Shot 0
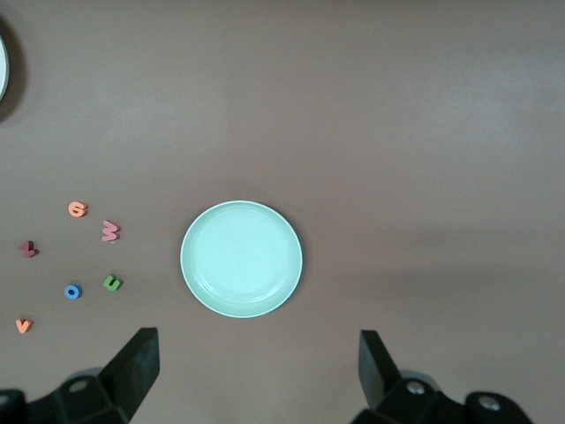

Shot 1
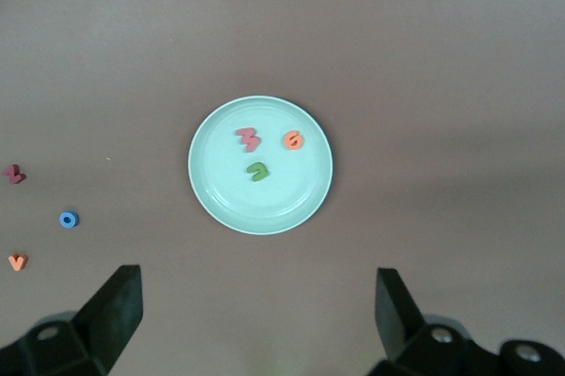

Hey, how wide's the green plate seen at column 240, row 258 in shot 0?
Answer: 20.0 cm
